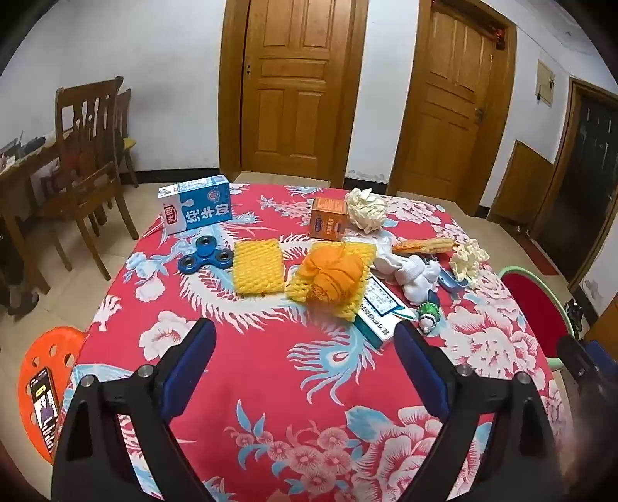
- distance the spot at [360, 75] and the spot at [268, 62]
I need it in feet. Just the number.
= 2.4
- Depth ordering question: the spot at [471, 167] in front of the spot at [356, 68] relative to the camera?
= no
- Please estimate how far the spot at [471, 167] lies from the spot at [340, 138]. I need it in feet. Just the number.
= 4.4
